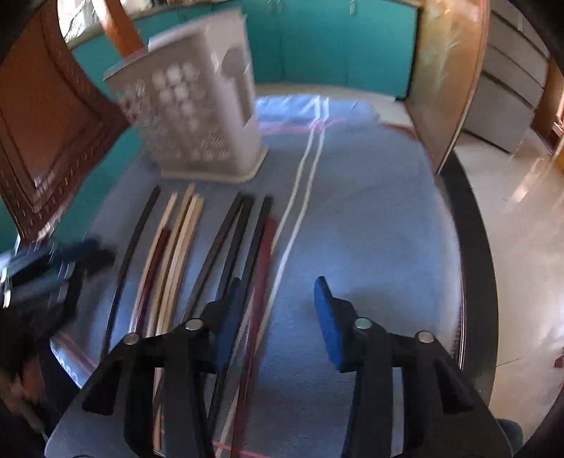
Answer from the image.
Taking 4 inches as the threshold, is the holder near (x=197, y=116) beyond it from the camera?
yes
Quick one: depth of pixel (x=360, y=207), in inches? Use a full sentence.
Pixel (x=360, y=207) sits 6.9 inches from the camera.
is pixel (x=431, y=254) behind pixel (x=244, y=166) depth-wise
no
